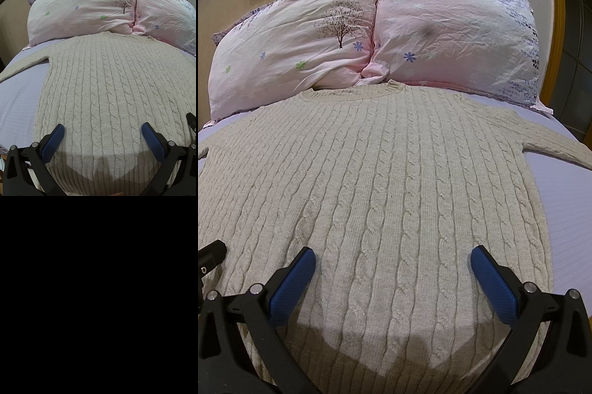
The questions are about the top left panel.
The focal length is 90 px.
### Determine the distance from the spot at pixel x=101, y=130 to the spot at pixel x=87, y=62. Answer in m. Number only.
0.131

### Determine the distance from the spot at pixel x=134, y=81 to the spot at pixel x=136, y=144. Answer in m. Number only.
0.097

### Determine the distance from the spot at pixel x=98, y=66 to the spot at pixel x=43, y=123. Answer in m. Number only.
0.133

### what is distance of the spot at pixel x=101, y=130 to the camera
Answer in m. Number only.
0.106

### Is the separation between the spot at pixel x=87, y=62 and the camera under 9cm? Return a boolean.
false

